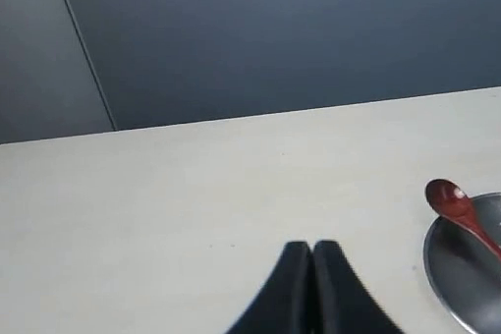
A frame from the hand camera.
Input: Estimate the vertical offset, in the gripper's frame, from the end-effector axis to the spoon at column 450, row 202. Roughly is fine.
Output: 15 centimetres down.
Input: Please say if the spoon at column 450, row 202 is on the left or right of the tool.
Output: Right.
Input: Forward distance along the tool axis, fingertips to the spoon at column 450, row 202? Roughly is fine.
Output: 33 centimetres.
